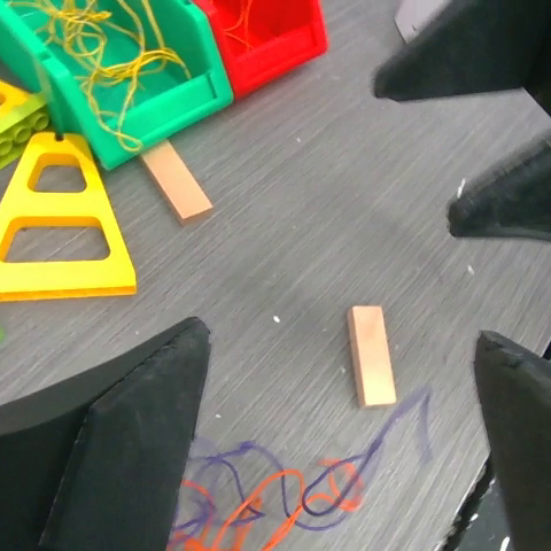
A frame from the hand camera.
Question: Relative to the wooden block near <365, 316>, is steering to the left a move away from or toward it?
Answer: Away from.

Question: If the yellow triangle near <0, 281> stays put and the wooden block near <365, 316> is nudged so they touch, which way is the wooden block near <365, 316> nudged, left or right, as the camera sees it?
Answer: Left.

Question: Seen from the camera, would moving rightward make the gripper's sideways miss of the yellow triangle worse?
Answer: Yes.

